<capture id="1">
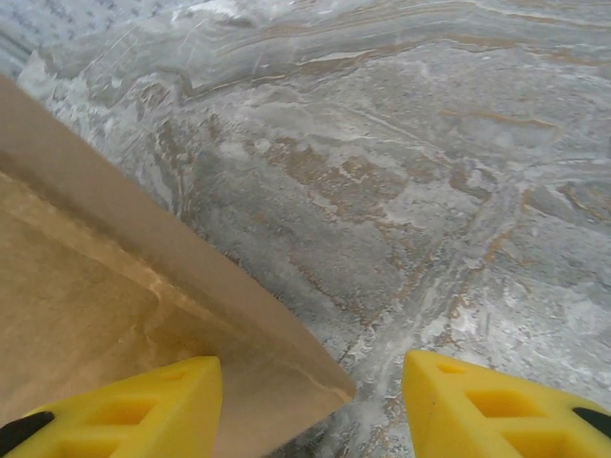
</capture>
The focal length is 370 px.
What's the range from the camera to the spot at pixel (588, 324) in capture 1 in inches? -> Estimated at 6.6 inches.
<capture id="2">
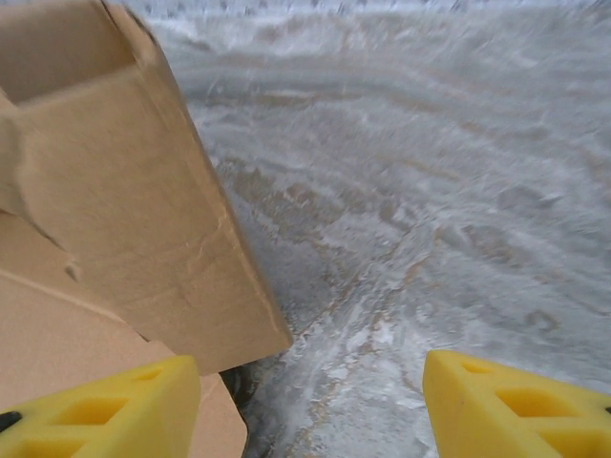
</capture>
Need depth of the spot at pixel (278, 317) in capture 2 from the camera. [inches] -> It's roughly 7.0 inches from the lens.
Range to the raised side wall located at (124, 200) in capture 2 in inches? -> Depth: 4.2 inches.
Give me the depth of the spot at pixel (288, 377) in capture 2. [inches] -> 9.0 inches.
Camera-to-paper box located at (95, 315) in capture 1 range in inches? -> Maybe 3.3 inches.
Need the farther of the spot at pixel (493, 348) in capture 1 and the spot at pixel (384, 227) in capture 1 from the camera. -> The spot at pixel (384, 227) in capture 1 is the farther one.
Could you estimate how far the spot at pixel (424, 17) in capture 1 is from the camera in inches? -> Approximately 10.8 inches.
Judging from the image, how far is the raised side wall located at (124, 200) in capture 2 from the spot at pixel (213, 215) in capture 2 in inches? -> Best guess: 1.1 inches.
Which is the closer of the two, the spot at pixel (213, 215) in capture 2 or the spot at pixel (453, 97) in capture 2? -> The spot at pixel (213, 215) in capture 2 is closer to the camera.
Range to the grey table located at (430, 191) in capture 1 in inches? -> I'd estimate 8.9 inches.
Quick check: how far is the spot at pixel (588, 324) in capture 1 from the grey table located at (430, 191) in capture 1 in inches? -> Approximately 4.1 inches.
